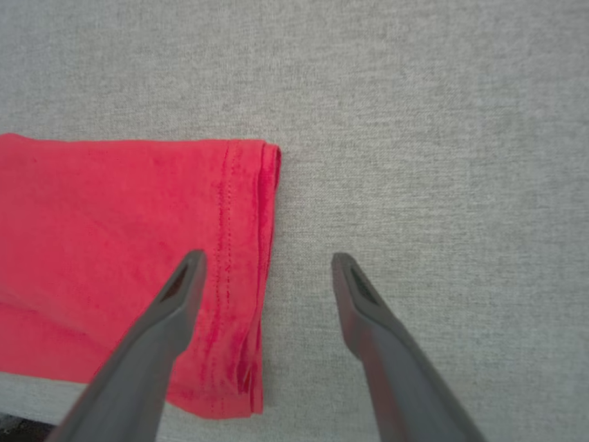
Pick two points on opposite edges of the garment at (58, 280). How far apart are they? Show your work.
Actual size ≈ 12.6 cm
Edges: (56, 378), (62, 141)
Apparent size = √((62 - 56)² + (378 - 141)²) = 237 px
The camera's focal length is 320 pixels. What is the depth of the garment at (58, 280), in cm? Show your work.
Distance from the camera = focal length · actual size / apparent size = 320 · 12.6 / 237 = 17.0 cm
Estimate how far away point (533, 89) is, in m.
0.127
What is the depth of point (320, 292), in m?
0.143
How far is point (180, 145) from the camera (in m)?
0.146
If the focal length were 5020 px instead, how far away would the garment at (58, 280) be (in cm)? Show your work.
Distance from the camera = focal length · actual size / apparent size = 5020 · 12.6 / 237 = 266.9 cm
